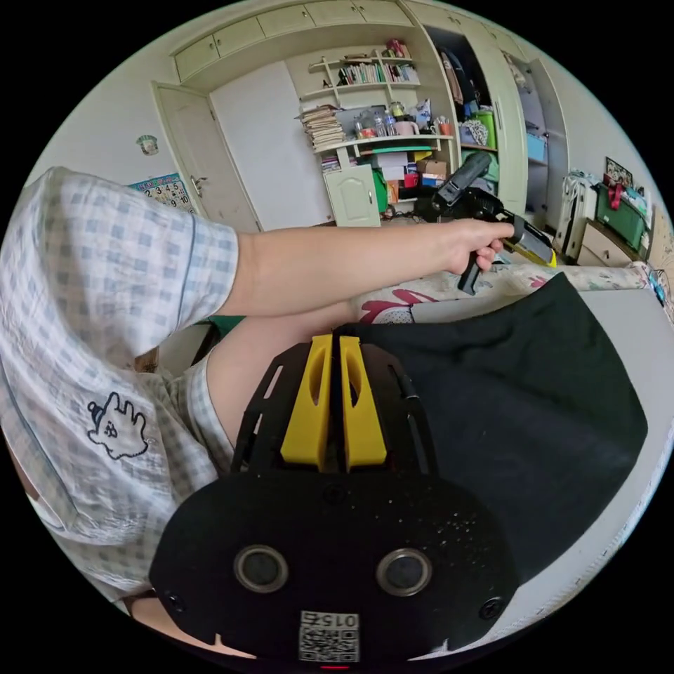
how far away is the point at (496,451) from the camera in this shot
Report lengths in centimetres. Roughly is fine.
~18 cm
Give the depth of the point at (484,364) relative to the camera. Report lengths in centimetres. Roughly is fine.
~27 cm
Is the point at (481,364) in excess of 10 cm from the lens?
Yes
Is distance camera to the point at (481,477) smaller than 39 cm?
Yes
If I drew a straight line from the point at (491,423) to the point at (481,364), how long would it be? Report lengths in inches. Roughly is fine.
~4 in
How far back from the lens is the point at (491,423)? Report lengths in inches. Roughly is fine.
~8 in
